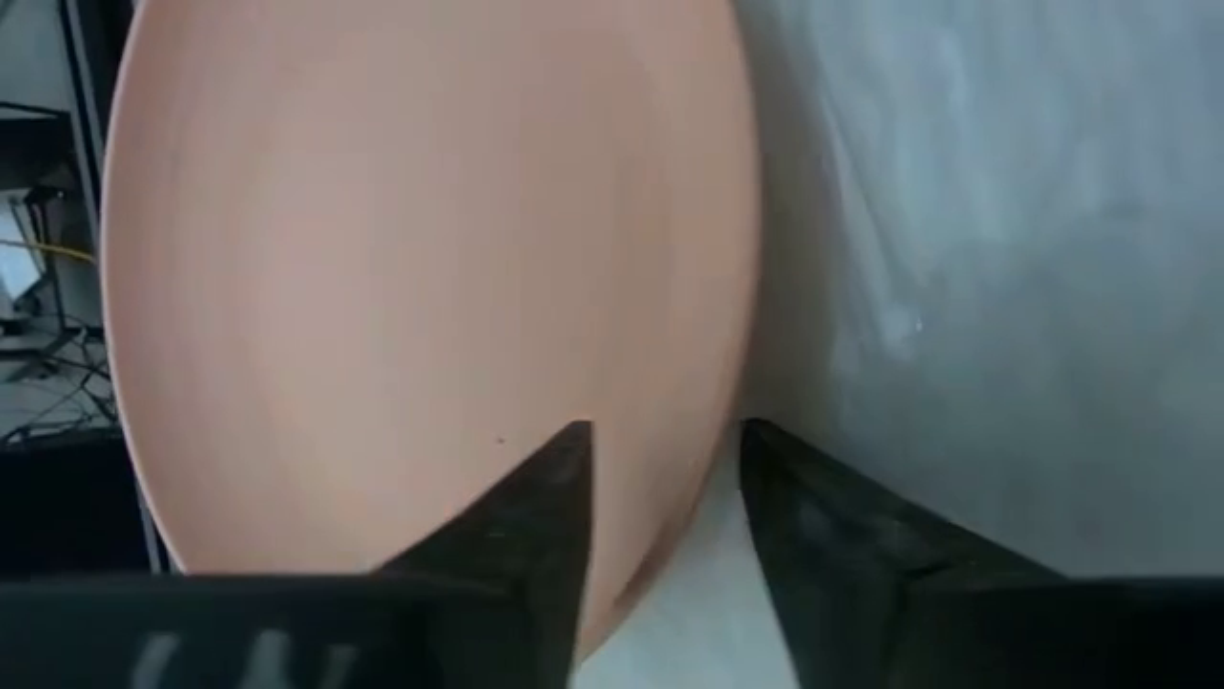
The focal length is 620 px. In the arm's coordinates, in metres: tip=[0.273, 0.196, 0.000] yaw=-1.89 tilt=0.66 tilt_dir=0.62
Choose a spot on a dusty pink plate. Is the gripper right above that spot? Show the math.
Dusty pink plate: pixel (421, 249)
Where the gripper would land: (674, 459)
Gap right in the image ~ -0.065 m
Gap up in the image ~ 0.044 m
Image right, in the arm's axes = (cos(yaw), sin(yaw)) = (cos(-1.89), sin(-1.89)) = (-0.314, -0.949)
Image up, in the arm's axes = (-sin(yaw), cos(yaw)) = (0.949, -0.314)
Move = gap right * image right + gap up * image up = -0.065 * (-0.314, -0.949) + 0.044 * (0.949, -0.314) = (0.062, 0.048) m
Goal = tip + move = (0.273, 0.196) + (0.062, 0.048) = (0.335, 0.244) m
Length of the move = sqrt(0.062**2 + 0.048**2) = 0.078 m
Lined up (within 0.02 m)? 0.078 >= 0.02, so no
